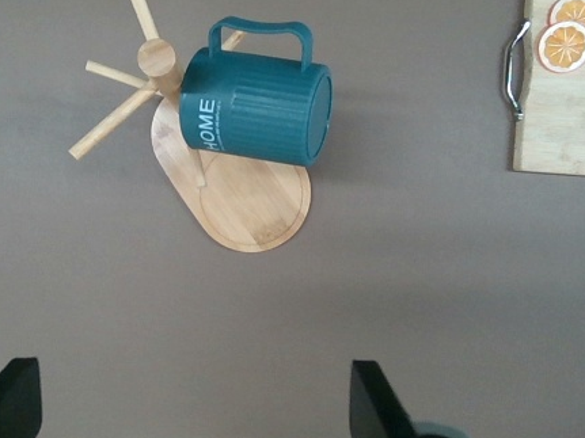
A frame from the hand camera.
vertical aim offset for the dark teal ribbed cup seen at x=249, y=105, gripper frame (m; count up as positive) = 0.11
the dark teal ribbed cup seen at x=249, y=105 depth estimate (m) = 0.37
required lateral move for the dark teal ribbed cup seen at x=249, y=105 = right
